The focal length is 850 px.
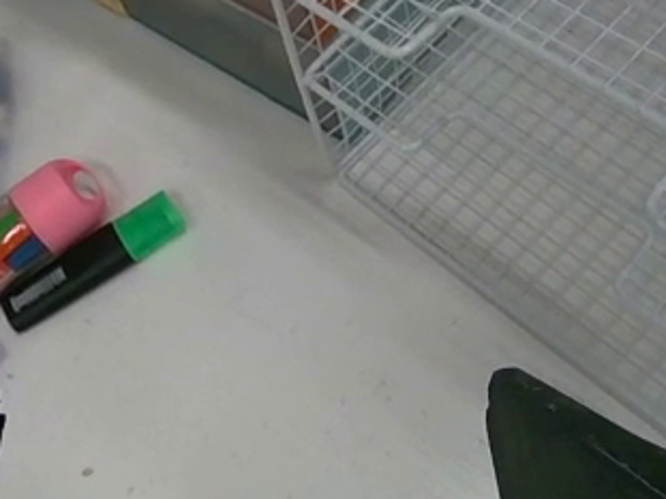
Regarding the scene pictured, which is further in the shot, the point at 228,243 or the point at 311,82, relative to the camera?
the point at 228,243

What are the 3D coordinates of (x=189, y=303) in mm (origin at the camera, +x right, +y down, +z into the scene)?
(-73, 27, 423)

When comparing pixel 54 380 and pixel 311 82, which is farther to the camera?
pixel 54 380

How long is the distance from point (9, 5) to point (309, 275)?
0.290 meters

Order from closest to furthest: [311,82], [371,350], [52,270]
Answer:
[311,82] < [371,350] < [52,270]

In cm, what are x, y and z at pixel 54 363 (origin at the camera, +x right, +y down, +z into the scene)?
(-14.2, 5.8, 42.1)

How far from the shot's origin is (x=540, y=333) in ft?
1.270

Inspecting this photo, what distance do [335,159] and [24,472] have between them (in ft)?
0.724

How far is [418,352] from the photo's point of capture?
39.3 cm

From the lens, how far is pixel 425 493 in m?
0.363

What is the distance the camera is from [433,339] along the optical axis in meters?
0.394

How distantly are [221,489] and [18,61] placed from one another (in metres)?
0.305

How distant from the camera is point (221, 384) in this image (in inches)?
15.79

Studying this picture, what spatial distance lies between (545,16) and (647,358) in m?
0.192

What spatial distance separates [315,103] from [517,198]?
109 millimetres

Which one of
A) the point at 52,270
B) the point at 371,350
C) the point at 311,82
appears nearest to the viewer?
the point at 311,82

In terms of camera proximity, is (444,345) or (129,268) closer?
(444,345)

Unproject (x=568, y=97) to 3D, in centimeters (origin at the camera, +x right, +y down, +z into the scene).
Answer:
(11.8, -7.6, 43.8)

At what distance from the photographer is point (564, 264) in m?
0.400

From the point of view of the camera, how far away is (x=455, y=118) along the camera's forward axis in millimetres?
445

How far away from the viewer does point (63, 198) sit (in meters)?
0.421

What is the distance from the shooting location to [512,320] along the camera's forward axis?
392 millimetres

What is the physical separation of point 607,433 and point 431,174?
328 mm
